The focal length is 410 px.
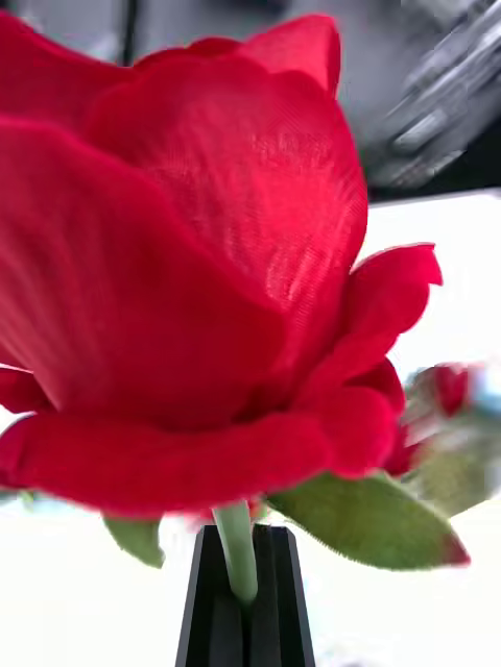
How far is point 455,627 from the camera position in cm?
44.1

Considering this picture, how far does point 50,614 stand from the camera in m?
0.311

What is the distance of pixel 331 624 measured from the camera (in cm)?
39.0

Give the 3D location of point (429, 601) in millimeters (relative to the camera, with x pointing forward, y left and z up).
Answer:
(443, -198, -295)

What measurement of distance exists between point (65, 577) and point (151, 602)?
7.4 cm

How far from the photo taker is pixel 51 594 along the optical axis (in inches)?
12.49

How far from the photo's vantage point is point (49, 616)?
0.310 m

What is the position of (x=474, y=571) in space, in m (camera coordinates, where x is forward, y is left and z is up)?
(0.487, -0.272, -0.287)

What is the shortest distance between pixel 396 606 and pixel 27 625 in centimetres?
35.0

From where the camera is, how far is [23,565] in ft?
1.049

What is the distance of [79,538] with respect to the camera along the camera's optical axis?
345 millimetres

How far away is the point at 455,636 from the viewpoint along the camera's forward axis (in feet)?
1.430

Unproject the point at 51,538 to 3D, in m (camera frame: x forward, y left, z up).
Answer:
(0.337, 0.163, -0.171)

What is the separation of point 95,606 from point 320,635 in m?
0.210

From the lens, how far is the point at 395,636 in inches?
16.08
